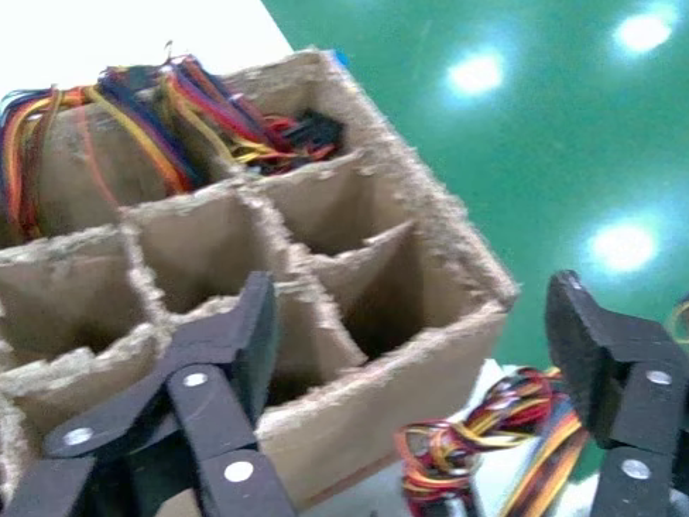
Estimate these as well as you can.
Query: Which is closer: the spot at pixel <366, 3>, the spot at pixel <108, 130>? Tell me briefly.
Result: The spot at pixel <108, 130> sits closer.
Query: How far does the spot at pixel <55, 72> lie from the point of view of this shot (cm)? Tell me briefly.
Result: Around 83.1 cm.
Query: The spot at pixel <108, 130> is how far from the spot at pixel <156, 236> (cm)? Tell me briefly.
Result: 8.6 cm
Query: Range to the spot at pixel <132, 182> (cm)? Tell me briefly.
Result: Roughly 48.6 cm from the viewpoint.
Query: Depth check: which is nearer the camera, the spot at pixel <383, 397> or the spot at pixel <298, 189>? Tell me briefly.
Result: The spot at pixel <383, 397>, it seems.
